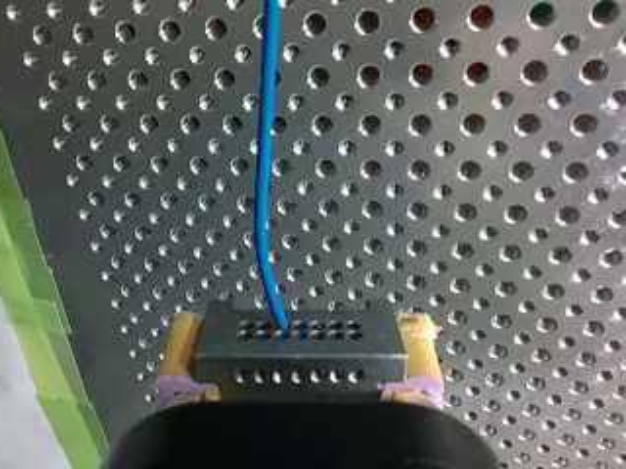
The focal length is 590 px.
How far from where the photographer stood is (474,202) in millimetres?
256

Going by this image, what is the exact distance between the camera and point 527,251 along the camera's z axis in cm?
26.4

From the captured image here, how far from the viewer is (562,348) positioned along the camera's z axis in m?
0.290

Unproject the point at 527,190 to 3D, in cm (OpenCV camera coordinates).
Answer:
(8.8, -1.8, 24.8)

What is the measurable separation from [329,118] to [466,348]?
14.0cm

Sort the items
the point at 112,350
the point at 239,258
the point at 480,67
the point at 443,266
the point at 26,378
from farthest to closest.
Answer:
the point at 26,378, the point at 112,350, the point at 239,258, the point at 443,266, the point at 480,67

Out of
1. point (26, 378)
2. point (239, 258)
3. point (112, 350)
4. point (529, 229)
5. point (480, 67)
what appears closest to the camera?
point (480, 67)

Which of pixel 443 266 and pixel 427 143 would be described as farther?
pixel 443 266

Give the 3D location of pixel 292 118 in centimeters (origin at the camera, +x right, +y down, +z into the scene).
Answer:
(-0.9, -4.9, 25.1)

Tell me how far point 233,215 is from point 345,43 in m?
0.100

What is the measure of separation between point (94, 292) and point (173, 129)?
4.94 inches

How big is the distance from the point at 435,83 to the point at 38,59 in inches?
6.82

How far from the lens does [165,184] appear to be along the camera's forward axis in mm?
285

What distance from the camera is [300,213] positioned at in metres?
0.278

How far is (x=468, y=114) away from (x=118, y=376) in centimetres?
27.6

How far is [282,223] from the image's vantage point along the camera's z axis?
283 millimetres

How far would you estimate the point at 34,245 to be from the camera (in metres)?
0.328

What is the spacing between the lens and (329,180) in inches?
10.42

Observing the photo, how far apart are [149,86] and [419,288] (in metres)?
0.156

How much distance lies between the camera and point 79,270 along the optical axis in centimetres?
33.2

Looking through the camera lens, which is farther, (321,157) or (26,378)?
(26,378)

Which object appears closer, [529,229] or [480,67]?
[480,67]

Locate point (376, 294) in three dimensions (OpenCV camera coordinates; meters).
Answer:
(0.032, 0.030, 0.296)
